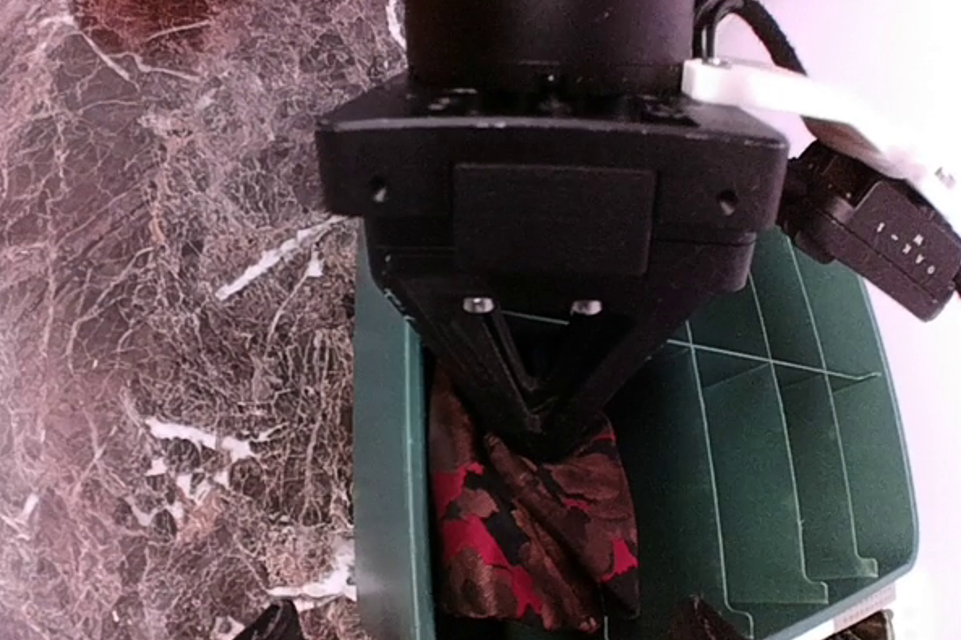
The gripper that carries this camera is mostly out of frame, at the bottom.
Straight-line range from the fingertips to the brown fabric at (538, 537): 41 millimeters.
